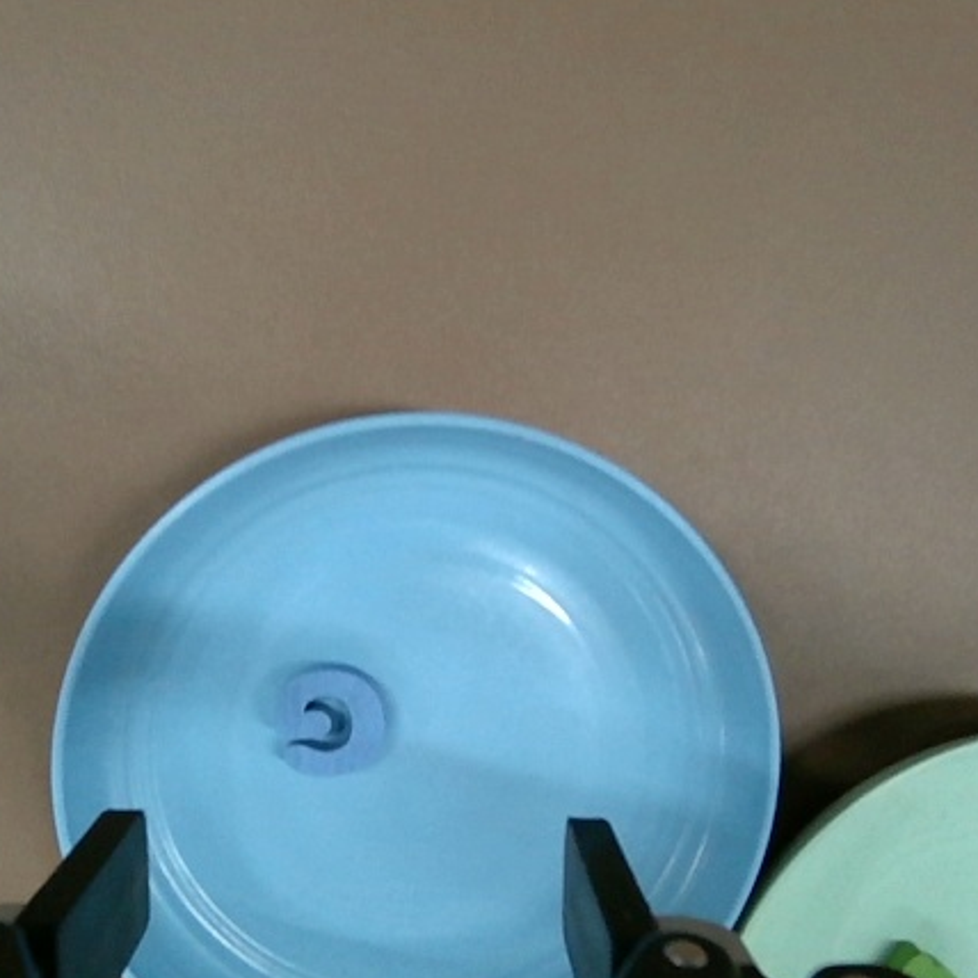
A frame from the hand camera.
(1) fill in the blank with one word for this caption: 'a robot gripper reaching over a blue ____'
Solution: plate
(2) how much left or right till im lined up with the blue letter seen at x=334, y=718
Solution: My estimate is 0.5 inches to the left.
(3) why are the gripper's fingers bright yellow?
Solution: they aren't yellow, the gripper's fingers are black.
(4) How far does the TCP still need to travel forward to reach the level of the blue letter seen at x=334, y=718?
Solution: The blue letter seen at x=334, y=718: 3.5 inches.
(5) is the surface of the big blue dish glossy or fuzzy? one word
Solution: glossy
